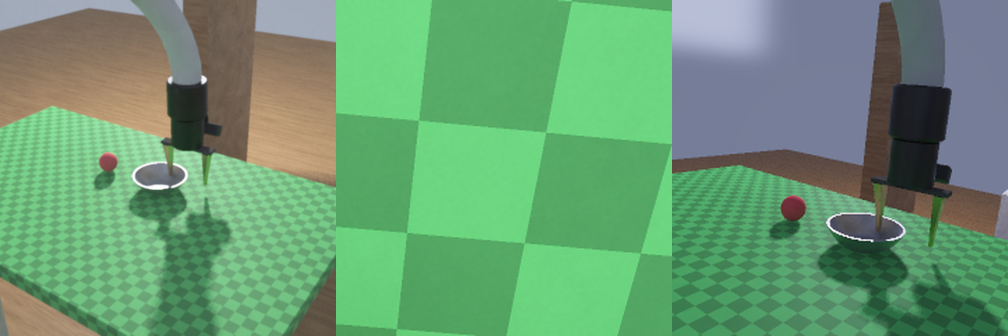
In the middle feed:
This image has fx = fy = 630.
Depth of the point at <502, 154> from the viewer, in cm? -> 9.5 centimetres or so.
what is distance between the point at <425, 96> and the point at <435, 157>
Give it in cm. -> Close to 0.9 centimetres.
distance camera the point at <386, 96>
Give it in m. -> The camera is 0.089 metres from the point at <386, 96>.
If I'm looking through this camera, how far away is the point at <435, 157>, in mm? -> Somewhere near 94 millimetres.
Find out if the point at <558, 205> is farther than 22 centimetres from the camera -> no
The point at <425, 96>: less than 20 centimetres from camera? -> yes
